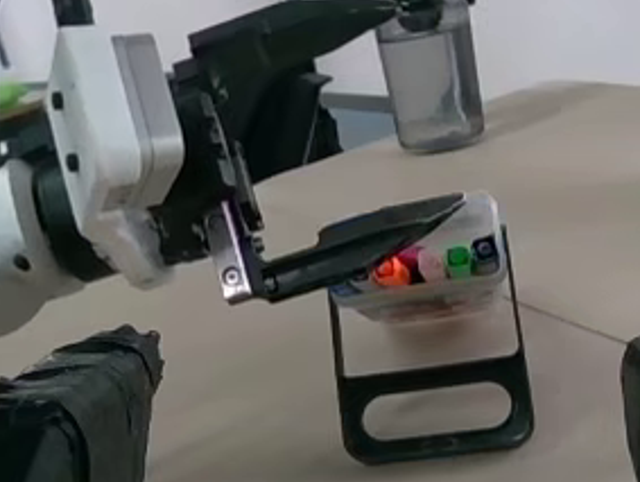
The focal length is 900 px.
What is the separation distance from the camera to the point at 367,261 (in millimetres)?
332

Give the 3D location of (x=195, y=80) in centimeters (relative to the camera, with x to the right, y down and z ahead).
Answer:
(-4.0, -5.1, 29.0)

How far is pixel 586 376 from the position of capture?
37.6cm

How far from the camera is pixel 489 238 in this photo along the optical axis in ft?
1.14

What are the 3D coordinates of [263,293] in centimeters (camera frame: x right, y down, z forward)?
(-1.9, 1.8, 30.4)

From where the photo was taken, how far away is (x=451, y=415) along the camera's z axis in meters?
0.36

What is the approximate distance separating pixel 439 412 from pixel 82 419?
302 mm

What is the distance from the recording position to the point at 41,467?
6.7cm

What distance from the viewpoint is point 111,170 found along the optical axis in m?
0.25

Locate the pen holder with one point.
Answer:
[428,397]

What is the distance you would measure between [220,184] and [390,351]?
11.5 cm

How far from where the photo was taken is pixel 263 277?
0.992ft

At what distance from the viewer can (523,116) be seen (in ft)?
2.63

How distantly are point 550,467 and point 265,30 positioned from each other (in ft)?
0.61

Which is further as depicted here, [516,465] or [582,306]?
[582,306]

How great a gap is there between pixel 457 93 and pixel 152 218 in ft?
1.63
